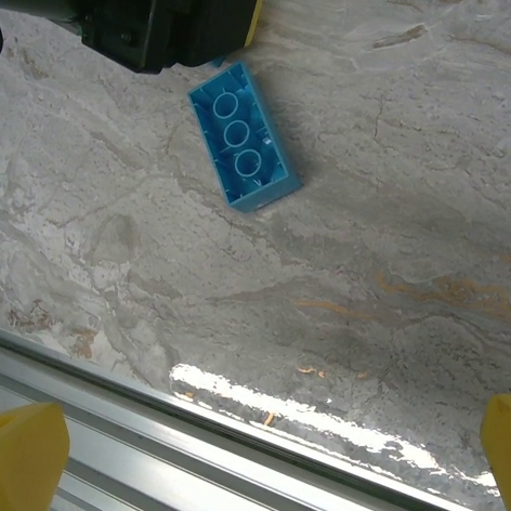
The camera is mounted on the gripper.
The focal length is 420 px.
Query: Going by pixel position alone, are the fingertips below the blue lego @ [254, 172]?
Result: yes
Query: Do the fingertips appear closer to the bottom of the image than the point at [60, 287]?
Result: yes
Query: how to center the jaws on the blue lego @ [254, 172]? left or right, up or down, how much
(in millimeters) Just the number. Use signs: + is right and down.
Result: (-7, -26)
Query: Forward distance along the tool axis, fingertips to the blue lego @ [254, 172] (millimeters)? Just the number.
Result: 120
